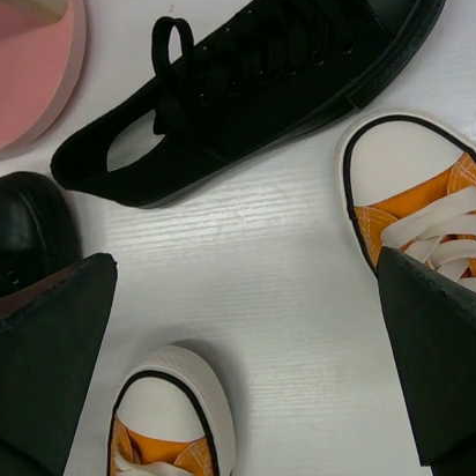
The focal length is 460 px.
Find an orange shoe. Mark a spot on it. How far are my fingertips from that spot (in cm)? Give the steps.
Where the fingertips would meet: at (245, 261), depth ~ 14.9 cm
Orange shoe: at (172, 423), depth ~ 26.9 cm
Forward = object depth - fingertip depth = 26.9 - 14.9 = 12.0 cm
Right of the fingertips ~ -4.7 cm
Down from the fingertips ~ 11.2 cm
Straight-line distance = sqrt(forward**2 + right**2 + down**2) = sqrt(12.0**2 + (-4.7)**2 + 11.2**2) = 17.1 cm
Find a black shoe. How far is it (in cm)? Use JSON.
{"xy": [311, 51], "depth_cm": 24.7}
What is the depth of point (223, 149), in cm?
26.7
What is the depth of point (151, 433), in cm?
27.1
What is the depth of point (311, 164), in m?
0.29
